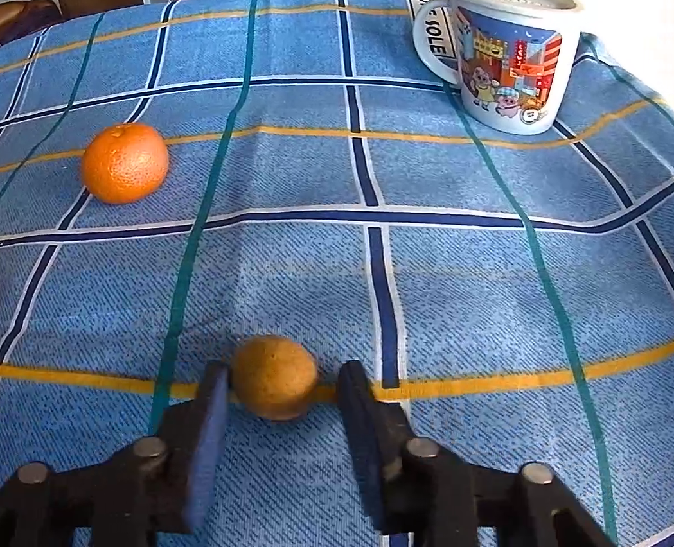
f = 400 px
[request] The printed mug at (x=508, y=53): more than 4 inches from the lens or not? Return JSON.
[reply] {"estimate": true}
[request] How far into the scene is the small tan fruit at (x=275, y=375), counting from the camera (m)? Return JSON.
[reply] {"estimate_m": 0.108}
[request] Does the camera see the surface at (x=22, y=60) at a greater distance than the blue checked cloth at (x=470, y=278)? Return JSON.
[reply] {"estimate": true}
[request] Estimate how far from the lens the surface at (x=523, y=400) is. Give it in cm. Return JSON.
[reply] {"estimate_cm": 12.4}
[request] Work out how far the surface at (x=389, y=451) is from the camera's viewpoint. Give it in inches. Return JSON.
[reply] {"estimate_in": 3.1}
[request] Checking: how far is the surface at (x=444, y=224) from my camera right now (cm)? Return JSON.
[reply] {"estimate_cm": 17.5}
